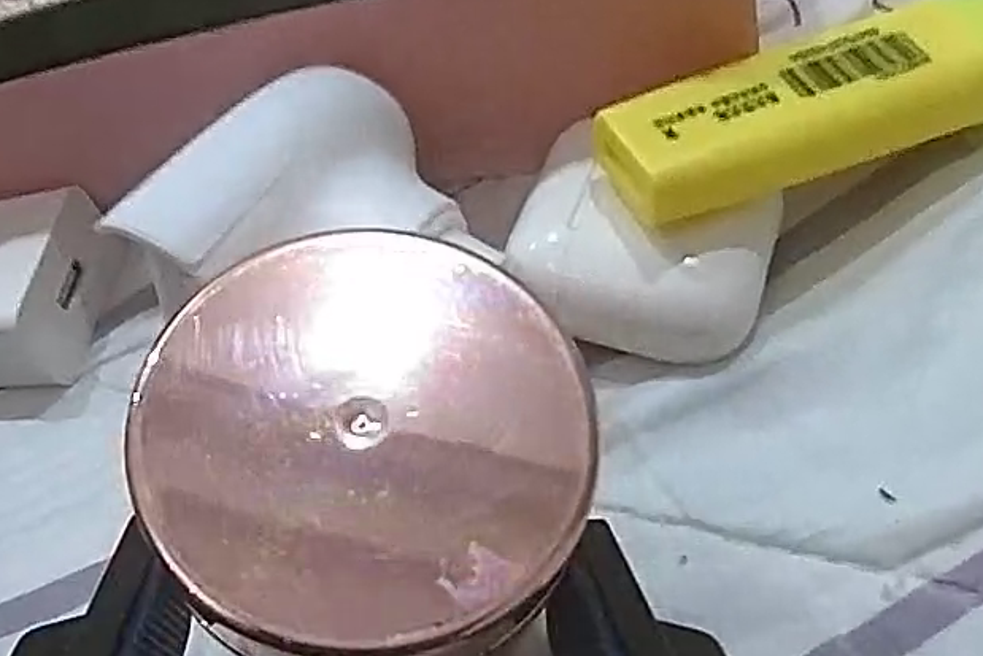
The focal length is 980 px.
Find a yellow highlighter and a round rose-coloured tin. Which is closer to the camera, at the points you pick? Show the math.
Yellow highlighter: at (826, 102), depth ≈ 14.0 cm
Round rose-coloured tin: at (359, 432), depth ≈ 8.9 cm
Compare the depths: 8.9 < 14.0
Closer: round rose-coloured tin
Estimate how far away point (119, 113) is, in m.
0.185
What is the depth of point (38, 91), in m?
0.182
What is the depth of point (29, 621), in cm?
16.1
